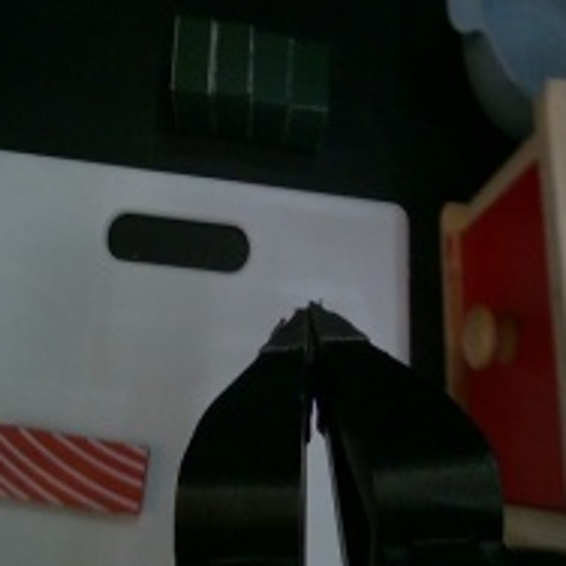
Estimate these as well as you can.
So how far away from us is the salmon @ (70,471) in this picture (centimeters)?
Roughly 22.0 cm.
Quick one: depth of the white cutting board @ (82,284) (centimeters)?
24.9 cm from the camera.
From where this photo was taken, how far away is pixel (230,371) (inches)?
Approximately 9.8 in.
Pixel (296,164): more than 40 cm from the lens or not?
no
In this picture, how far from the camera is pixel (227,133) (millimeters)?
It's about 268 mm away.
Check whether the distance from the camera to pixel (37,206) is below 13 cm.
no
